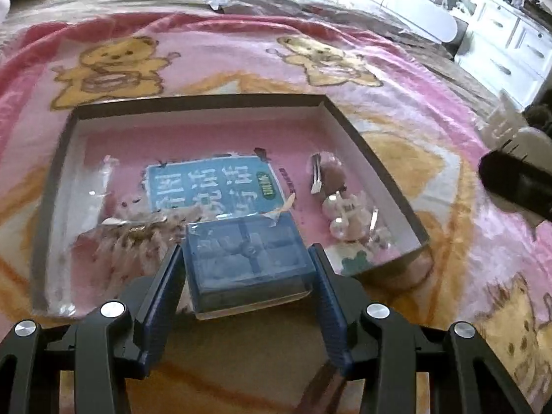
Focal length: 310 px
(1) open gripper how much for the small blue box @ <253, 262>? (Unit: m)
Solution: 0.042 m
(2) Please give distance of the small blue box @ <253, 262> from the shallow dark-rimmed box @ <140, 132>. (Unit: m)
Solution: 0.261 m
(3) How much distance separates the camera from the small blue box @ <253, 262>? (Unit: m)
Solution: 0.098 m
(4) How far off is the shallow dark-rimmed box @ <140, 132> from whoever took this picture? (Unit: m)
Solution: 0.318 m
